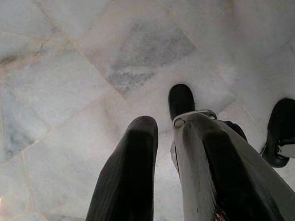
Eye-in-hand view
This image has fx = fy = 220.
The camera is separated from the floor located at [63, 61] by 65.0 centimeters.
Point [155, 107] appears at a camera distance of 64.4 centimeters.
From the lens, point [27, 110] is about 68.5 centimeters away.
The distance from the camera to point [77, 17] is 62.6 centimeters.
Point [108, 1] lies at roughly 61.2 centimeters from the camera.
